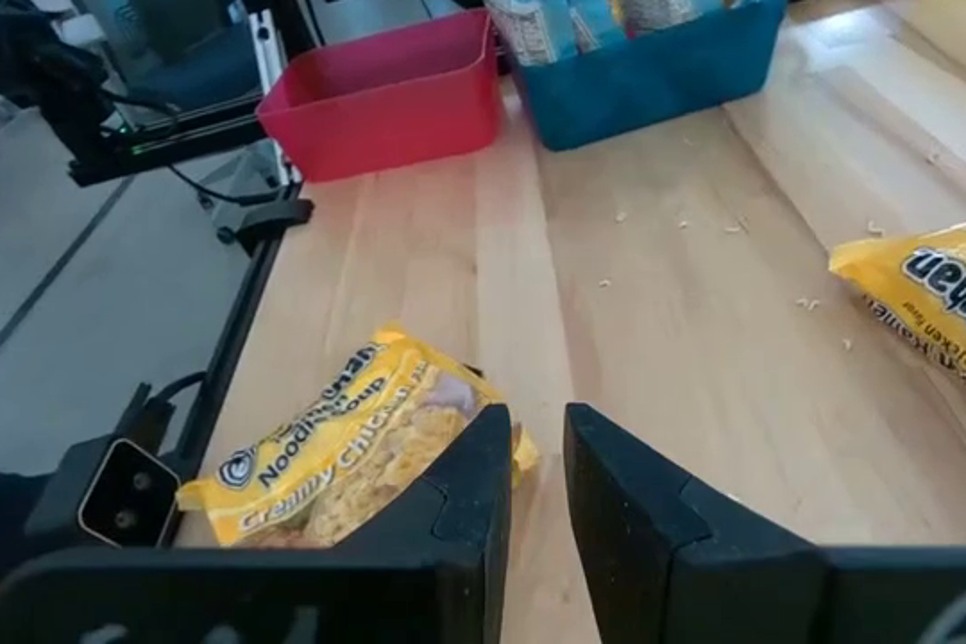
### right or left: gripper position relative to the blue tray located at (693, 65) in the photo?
left

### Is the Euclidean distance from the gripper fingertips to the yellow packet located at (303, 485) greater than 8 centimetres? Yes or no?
Yes

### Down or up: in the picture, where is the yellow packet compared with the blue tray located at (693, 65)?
down

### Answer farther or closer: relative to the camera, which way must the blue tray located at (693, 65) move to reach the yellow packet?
closer

